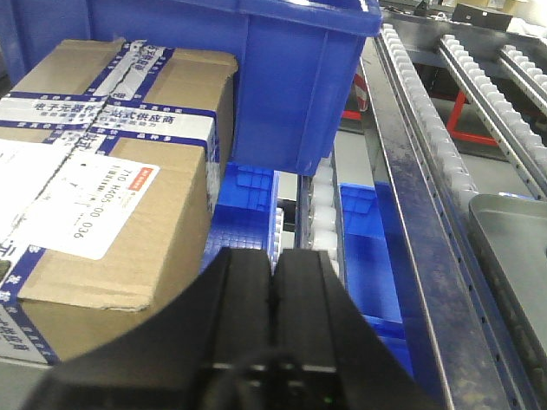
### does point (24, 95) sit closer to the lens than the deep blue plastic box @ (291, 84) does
yes

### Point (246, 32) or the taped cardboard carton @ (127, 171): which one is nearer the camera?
the taped cardboard carton @ (127, 171)

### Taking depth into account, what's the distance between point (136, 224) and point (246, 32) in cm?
19.6 cm

